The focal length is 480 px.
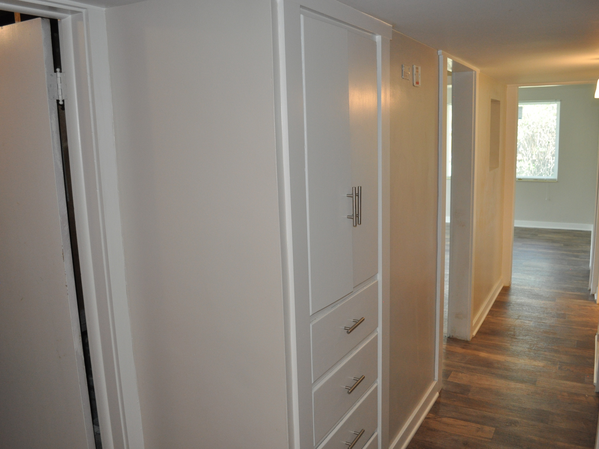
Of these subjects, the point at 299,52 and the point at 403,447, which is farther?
the point at 403,447

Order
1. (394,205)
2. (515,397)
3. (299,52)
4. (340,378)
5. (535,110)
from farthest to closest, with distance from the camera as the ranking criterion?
(535,110), (515,397), (394,205), (340,378), (299,52)

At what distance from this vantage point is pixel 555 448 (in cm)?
263

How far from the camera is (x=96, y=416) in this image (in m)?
2.00

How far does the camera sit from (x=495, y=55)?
3.09 m

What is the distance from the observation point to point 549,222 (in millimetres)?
8826

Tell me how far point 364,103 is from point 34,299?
5.01ft

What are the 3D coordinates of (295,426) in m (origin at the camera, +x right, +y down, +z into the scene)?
(-0.01, 0.69, 1.64)

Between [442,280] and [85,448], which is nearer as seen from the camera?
[85,448]

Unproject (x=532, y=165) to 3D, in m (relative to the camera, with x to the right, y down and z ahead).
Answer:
(4.30, -1.09, 8.87)

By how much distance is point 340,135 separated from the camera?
1.78m

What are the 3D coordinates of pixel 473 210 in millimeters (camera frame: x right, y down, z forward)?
(1414, -112, 3916)

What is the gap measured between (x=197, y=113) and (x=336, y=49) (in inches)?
22.0

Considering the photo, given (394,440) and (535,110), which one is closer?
(394,440)

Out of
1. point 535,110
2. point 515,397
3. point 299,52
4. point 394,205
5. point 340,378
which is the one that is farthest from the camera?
point 535,110

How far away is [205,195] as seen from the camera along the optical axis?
160cm

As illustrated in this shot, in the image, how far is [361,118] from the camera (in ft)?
6.36

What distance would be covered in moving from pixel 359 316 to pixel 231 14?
4.17ft

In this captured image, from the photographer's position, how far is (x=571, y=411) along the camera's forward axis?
9.75ft

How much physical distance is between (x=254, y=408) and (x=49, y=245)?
968 millimetres

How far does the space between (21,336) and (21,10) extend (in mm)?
1254

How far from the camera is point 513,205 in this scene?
5233 mm

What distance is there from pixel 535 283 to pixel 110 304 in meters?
5.07
